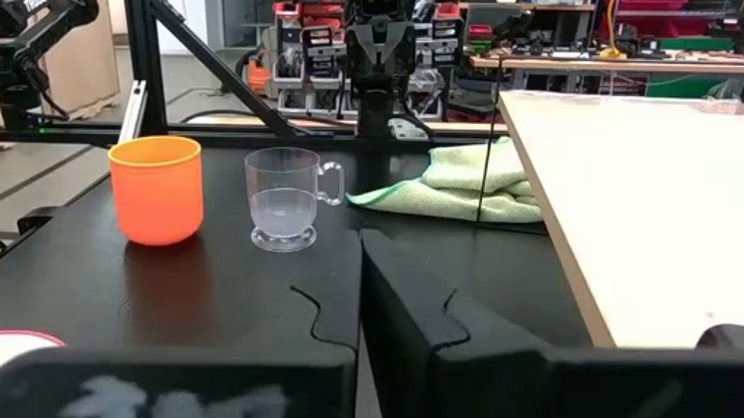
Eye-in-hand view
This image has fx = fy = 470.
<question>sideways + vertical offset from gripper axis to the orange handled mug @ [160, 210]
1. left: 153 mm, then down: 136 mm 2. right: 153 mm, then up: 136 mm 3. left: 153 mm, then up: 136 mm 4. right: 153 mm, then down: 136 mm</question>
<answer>1</answer>
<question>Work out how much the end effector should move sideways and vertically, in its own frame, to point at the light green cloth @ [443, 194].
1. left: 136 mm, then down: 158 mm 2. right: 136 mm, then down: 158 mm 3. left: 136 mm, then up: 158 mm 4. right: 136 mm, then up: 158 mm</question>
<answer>2</answer>
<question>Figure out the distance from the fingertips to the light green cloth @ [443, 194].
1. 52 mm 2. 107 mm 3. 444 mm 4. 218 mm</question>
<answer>3</answer>
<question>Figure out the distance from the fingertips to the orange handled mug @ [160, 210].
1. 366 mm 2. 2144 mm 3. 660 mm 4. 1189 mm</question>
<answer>1</answer>
